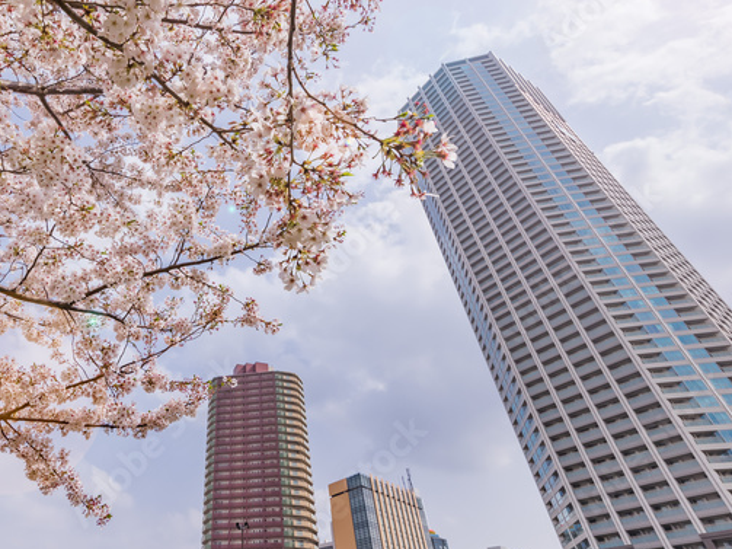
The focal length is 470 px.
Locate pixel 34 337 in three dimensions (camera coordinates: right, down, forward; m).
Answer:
(-4.21, 0.82, 5.09)

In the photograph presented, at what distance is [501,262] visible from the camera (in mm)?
63092

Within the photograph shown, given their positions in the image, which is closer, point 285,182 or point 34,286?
point 285,182

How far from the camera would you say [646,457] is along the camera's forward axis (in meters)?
49.1

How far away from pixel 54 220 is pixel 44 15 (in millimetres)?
1956

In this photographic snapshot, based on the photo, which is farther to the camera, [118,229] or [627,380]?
[627,380]

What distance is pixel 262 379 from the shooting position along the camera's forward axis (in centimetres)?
7535

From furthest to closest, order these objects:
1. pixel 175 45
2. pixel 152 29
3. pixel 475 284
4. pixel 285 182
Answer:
pixel 475 284
pixel 175 45
pixel 285 182
pixel 152 29

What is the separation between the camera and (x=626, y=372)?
5239 centimetres

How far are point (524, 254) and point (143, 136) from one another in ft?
201

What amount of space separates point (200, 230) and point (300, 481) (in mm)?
74873

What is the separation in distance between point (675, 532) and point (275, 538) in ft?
146

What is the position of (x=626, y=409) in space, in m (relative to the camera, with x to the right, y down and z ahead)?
(20.47, 10.82, 51.39)

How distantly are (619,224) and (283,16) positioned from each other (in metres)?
64.7

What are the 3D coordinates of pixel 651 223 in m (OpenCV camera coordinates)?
(30.86, -7.25, 67.27)

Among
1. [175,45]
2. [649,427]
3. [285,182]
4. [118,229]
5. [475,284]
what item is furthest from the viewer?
[475,284]

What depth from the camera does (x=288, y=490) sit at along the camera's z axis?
70.6 meters

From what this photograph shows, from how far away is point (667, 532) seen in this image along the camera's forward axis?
46.4m

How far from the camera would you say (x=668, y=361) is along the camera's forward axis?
172 ft

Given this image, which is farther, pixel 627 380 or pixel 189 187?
pixel 627 380

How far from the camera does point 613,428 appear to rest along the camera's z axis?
168ft

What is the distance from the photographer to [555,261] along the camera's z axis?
194 ft

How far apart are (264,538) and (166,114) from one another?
75.5 meters
